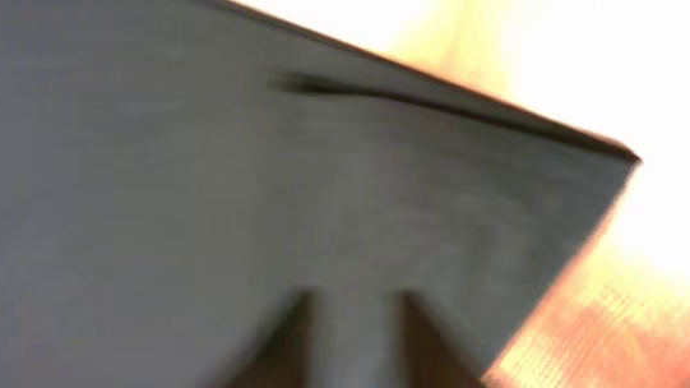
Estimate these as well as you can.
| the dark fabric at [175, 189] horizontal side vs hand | Left. |
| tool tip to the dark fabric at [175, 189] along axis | 10.9cm. |
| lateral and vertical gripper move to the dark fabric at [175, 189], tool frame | Left 9.1cm, then down 3.0cm. |
